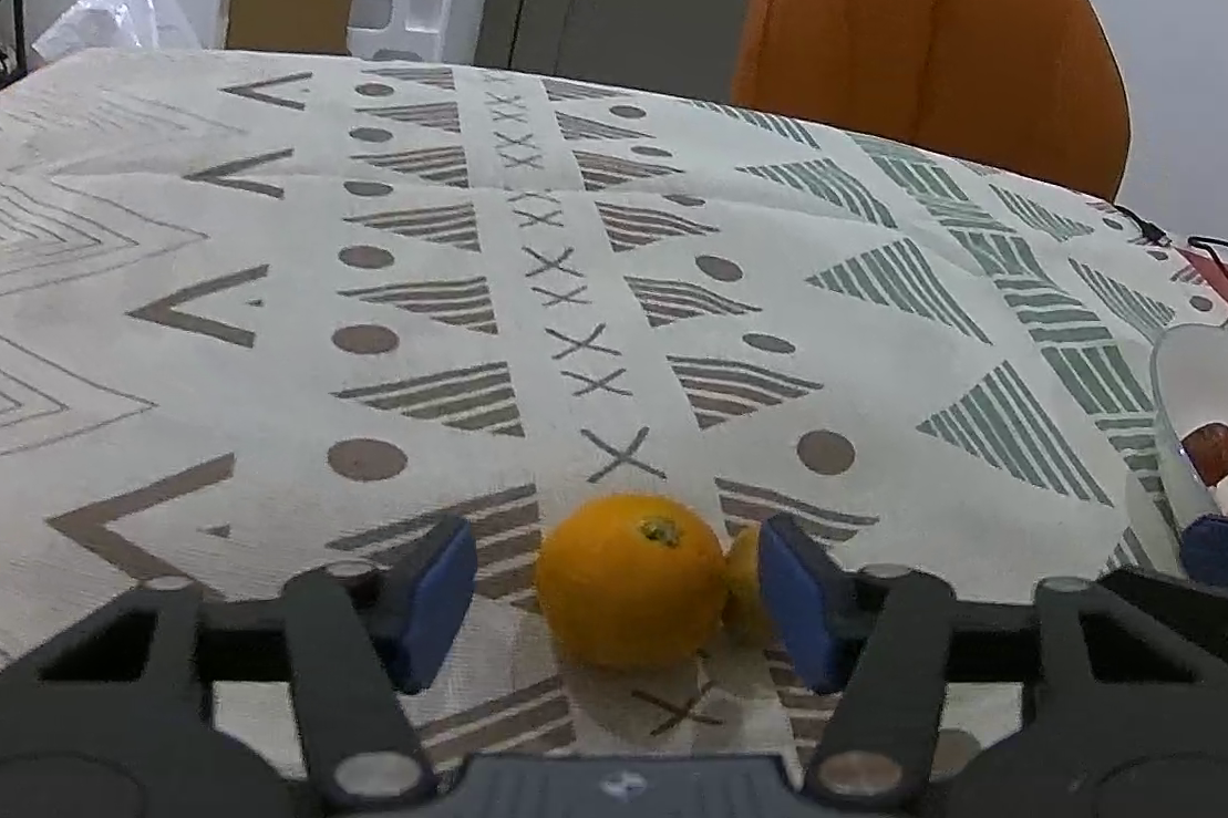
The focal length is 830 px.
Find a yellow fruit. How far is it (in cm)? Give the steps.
Location: (632, 575)
Edge pixels: (536, 589), (726, 573)
Span in the image = √((726 - 536)² + (589 - 573)²) = 191 px
True span ≈ 3.9 cm
Distance = focal length × true span / span in the image = 830 × 3.9 / 191 = 16.9 cm
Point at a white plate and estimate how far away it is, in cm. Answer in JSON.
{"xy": [1211, 374], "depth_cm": 29.7}
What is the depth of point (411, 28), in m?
1.509
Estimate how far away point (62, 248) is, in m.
0.229
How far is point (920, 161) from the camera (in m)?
0.468
